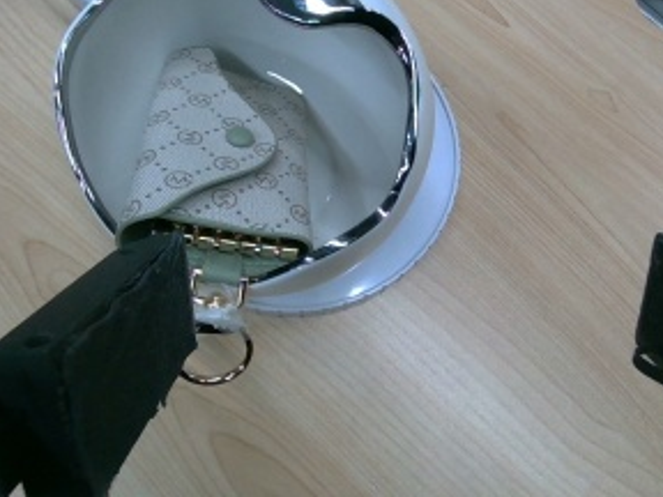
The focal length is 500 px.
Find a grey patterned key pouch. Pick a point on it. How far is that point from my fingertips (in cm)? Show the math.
Where the fingertips would meet: pixel (411, 249), depth ≈ 11.2 cm
Grey patterned key pouch: pixel (222, 173), depth ≈ 17.0 cm
Ahead = object depth - fingertip depth = 17.0 - 11.2 = 5.8 cm
Right of the fingertips ≈ -6.0 cm
Down from the fingertips ≈ -2.2 cm
Distance = √(ahead² + right² + down²) = √(5.8² + (-6.0)² + (-2.2)²) = 8.6 cm
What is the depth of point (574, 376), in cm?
25.0
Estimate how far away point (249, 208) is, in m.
0.173
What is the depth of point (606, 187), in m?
0.286
